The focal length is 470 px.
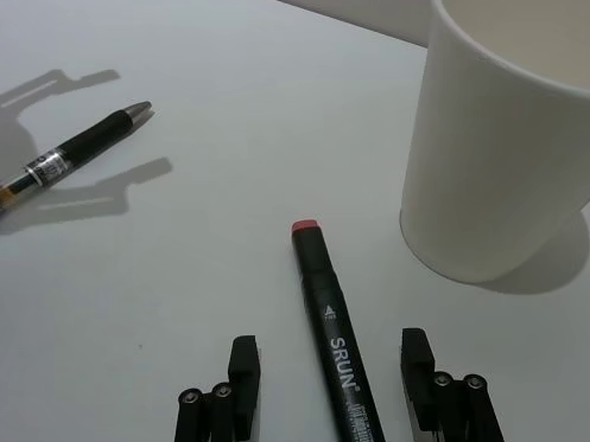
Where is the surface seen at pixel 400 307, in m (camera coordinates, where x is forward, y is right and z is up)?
(0.207, 0.047, -0.039)

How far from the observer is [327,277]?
19.6 centimetres

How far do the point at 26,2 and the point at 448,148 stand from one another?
329mm

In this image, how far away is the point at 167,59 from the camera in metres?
0.305

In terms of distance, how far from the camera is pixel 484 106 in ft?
0.419

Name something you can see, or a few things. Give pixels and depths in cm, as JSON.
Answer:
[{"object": "pen holder", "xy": [528, 130], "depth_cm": 12.3}, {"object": "black ballpoint pen", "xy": [52, 164], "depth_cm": 23.4}]

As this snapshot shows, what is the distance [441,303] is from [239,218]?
0.104 m

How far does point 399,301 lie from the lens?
8.23 inches

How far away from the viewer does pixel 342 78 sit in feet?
0.993

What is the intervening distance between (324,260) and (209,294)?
2.06 inches

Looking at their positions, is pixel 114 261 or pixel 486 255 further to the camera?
pixel 114 261

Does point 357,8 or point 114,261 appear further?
point 357,8

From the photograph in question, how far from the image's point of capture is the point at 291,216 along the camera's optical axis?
0.234m

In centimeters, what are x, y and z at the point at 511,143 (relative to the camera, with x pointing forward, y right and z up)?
(13.0, 6.2, 2.2)

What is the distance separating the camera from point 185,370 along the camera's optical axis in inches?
7.33

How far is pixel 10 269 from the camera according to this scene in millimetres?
209

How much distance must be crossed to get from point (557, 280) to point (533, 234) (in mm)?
64

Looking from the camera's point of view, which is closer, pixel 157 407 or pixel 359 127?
pixel 157 407
